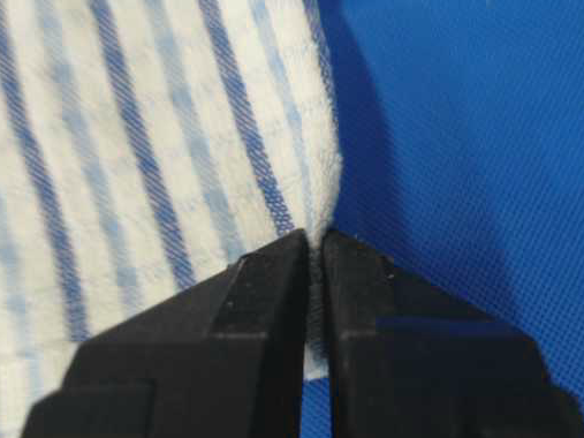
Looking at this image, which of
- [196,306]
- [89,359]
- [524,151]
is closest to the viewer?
[89,359]

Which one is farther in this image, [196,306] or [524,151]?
[524,151]

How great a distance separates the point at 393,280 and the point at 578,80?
88 millimetres

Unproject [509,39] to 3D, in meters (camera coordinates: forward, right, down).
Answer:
(0.175, 0.051, -0.042)

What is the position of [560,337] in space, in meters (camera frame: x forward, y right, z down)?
(0.162, 0.059, 0.026)

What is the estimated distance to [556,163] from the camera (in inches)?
6.64

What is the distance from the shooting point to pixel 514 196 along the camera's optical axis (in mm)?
169

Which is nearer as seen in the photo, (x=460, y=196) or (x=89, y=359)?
(x=89, y=359)

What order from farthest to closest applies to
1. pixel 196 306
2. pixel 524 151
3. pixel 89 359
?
pixel 524 151 > pixel 196 306 > pixel 89 359

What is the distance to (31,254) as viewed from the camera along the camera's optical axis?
6.94 inches

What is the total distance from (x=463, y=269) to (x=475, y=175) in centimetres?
2.2

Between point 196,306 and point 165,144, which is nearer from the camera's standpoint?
point 196,306

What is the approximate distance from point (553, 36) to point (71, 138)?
0.381 feet

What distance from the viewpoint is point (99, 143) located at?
0.179m

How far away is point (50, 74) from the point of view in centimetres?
18.2

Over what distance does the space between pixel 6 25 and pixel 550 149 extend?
133 mm

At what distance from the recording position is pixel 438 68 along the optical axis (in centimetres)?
17.6

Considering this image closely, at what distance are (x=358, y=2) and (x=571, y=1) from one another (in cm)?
5.0

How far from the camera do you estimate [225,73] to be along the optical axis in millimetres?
180

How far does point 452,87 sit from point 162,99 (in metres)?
0.069

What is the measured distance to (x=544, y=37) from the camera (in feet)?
0.571

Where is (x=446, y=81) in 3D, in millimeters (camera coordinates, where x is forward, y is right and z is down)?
(175, 36, -32)

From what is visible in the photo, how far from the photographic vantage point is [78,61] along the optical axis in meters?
0.182
